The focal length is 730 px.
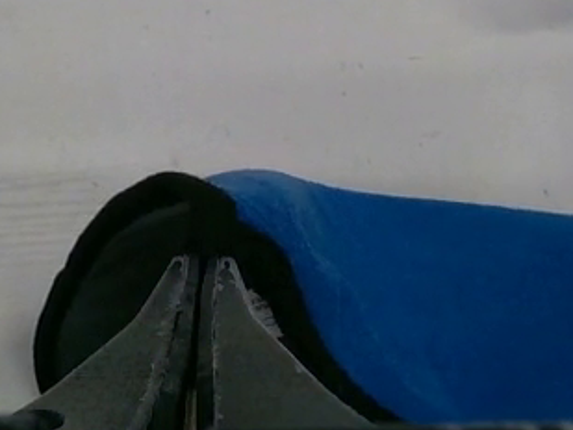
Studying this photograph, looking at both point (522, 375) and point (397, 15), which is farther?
point (397, 15)

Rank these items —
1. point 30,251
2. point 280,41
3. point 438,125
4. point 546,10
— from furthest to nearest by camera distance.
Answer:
point 546,10
point 438,125
point 280,41
point 30,251

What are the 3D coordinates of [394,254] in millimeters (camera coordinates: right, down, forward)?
(30, 11, 210)

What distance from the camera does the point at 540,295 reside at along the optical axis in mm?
226

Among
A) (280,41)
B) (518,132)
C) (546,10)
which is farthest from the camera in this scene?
(546,10)

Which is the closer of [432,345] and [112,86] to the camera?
[432,345]

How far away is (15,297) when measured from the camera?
373 millimetres

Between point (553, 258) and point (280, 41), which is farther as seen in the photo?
point (280, 41)

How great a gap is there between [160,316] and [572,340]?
162 millimetres

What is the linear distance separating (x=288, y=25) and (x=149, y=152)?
0.138 meters

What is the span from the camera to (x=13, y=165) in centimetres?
38.5

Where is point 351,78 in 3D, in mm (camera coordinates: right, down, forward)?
(44, -94, 496)

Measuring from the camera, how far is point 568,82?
0.591 m

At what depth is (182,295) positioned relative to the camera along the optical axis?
0.117 meters

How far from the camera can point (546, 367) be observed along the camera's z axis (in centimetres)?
22.8

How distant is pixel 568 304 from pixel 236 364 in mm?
166

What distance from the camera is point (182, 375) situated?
0.091m

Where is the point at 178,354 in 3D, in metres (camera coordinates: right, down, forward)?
(-0.014, 0.018, 0.095)

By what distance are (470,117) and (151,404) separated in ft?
1.609

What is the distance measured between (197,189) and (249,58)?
12.51 inches

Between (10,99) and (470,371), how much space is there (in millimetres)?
290

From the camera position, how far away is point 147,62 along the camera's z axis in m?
0.432

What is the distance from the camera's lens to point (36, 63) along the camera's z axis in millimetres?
401
